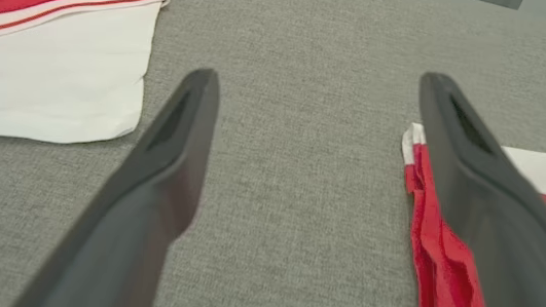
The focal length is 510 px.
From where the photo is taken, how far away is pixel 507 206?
0.075 meters

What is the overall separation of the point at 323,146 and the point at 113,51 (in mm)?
131

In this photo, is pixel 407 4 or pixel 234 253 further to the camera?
pixel 407 4

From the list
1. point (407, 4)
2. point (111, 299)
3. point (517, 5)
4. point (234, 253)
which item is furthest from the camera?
point (517, 5)

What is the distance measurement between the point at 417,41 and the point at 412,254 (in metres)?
0.178

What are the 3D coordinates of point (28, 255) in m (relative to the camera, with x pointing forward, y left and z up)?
(0.209, 0.095, -0.039)

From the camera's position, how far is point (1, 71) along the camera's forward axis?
262 mm

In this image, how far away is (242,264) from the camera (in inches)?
8.58

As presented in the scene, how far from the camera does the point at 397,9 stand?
38.6 centimetres

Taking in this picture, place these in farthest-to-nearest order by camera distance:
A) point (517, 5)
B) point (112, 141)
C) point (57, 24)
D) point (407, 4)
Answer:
point (517, 5) → point (407, 4) → point (57, 24) → point (112, 141)

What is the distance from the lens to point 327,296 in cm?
21.5

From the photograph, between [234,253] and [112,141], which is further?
[112,141]

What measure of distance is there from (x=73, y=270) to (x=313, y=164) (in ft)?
0.635

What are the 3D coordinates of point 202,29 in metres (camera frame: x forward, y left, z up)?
(0.317, 0.046, 0.080)

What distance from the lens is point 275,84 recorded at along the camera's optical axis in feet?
0.953

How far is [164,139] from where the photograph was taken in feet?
0.289

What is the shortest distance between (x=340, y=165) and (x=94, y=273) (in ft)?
0.649

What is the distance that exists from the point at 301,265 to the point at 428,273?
0.054m

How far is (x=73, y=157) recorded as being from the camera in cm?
23.8

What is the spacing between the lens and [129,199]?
76 millimetres

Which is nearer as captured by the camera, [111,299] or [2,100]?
[111,299]

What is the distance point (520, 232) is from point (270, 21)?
28.7cm

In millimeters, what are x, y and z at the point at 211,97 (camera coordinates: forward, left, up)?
(97, 12, 11)
